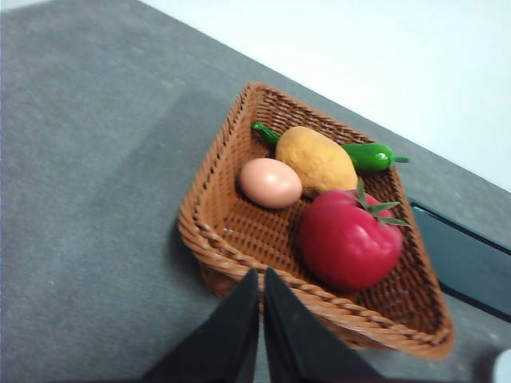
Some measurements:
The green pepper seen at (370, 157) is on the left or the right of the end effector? Pretty sure it's right.
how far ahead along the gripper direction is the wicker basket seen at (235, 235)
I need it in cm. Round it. Roughly 16 cm ahead of the tips.
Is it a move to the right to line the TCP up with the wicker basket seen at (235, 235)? Nope.
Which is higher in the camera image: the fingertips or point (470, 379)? In the camera image, the fingertips appear higher than point (470, 379).
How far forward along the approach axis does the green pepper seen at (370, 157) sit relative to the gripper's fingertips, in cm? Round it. It's 28 cm.
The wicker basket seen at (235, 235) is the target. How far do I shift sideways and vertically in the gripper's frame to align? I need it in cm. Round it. Move the gripper 2 cm left and 6 cm down.
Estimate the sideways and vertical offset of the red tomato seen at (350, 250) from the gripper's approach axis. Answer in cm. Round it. To center the red tomato seen at (350, 250) on the tool axis, the gripper moves 6 cm right and 6 cm down.
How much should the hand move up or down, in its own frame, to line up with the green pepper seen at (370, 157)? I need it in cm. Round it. In the tool frame, the vertical correction needed to align with the green pepper seen at (370, 157) is 3 cm down.
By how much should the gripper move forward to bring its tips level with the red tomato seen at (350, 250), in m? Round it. That'd be 0.12 m.
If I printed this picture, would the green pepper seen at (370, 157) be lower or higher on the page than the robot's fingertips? In the picture, the green pepper seen at (370, 157) appears higher than the robot's fingertips.
